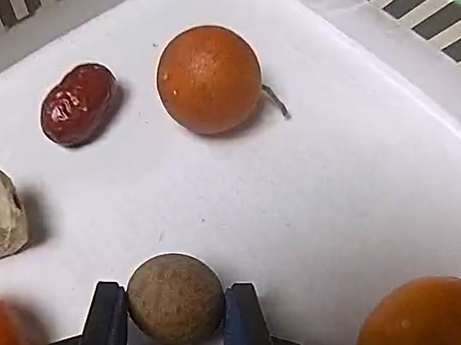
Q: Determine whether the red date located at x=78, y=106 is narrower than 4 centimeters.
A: Yes
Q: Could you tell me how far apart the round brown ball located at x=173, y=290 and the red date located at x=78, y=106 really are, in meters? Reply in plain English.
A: The straight-line distance between the round brown ball located at x=173, y=290 and the red date located at x=78, y=106 is 0.067 meters.
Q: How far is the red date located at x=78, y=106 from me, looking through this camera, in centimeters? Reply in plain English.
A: The red date located at x=78, y=106 sits 15.4 centimeters from the camera.
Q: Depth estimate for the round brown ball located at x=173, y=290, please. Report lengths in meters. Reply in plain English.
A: The round brown ball located at x=173, y=290 sits 0.113 meters from the camera.
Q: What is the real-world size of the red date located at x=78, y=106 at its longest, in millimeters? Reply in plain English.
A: The estimated length of the red date located at x=78, y=106 is 28 millimeters.
